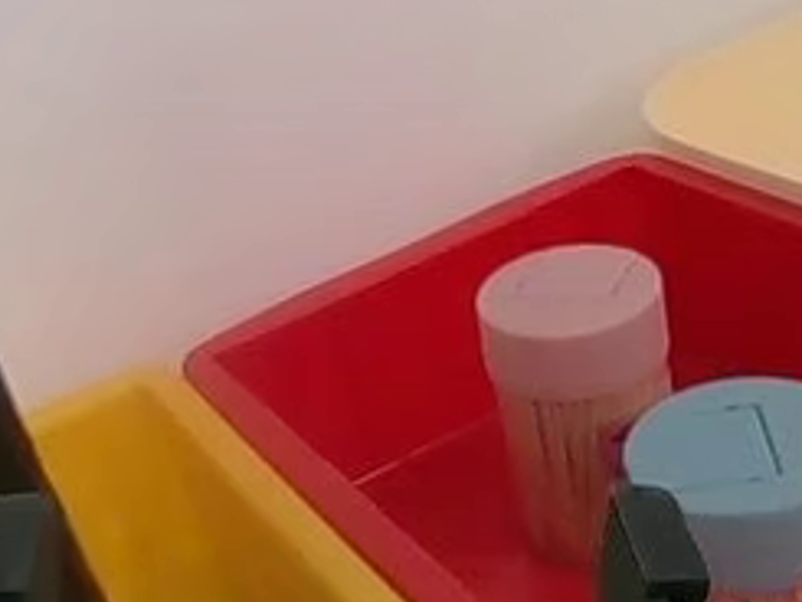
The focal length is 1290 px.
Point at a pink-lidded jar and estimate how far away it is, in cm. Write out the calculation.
Location: (574, 312)
Edge pixels: (569, 246), (585, 563)
Span in pixels = √((585 - 569)² + (563 - 246)²) = 317 px
Physical span ≈ 9.6 cm
Distance from the camera = focal length × physical span / span in pixels = 1290 × 9.6 / 317 = 39.1 cm
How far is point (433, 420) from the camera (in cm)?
47.3
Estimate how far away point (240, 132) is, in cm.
46.1
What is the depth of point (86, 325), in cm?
45.7
